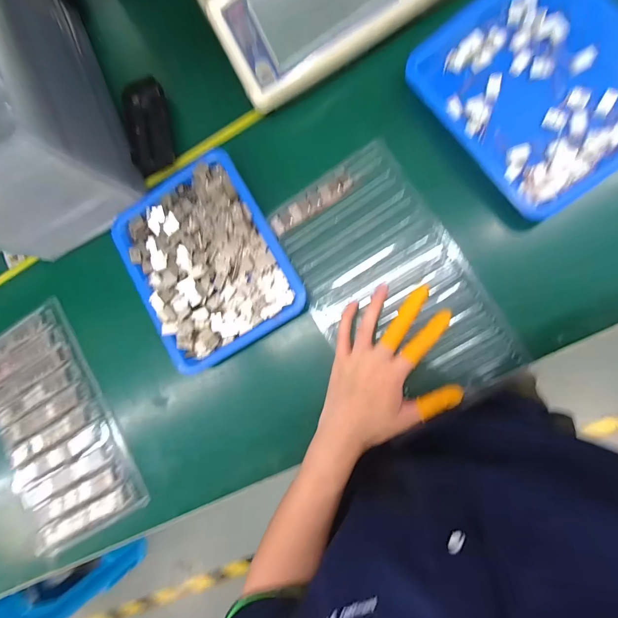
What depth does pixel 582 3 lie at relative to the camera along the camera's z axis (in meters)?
0.312

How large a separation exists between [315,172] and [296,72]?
10.4 cm

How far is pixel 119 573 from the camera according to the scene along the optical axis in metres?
1.157

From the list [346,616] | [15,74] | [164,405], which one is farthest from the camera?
[164,405]

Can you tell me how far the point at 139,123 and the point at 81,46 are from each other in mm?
105

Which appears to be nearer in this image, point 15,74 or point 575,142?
point 15,74

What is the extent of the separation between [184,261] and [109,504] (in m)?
0.320

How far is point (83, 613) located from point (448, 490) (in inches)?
86.31

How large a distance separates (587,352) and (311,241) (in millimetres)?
1138

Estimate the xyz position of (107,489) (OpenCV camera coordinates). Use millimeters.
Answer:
(-255, 229, 400)

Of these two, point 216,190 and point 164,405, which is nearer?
point 216,190

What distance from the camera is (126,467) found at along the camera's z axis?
39.6 cm

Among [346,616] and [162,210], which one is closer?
[346,616]

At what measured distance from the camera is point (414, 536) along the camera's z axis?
8.70 inches

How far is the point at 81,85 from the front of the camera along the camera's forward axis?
35.8cm

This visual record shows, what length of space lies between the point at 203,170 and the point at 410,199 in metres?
0.236

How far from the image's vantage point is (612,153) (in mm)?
309

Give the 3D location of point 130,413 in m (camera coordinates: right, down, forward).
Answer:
(-0.229, 0.133, 0.405)

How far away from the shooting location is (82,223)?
1.475 feet

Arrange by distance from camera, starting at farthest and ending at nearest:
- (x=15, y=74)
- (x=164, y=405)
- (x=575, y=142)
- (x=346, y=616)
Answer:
(x=164, y=405) > (x=575, y=142) > (x=15, y=74) > (x=346, y=616)

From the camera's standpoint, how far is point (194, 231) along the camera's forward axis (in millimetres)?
371

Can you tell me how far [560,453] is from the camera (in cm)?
23.0

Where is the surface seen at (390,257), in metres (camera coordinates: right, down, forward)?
(0.091, -0.057, 0.355)
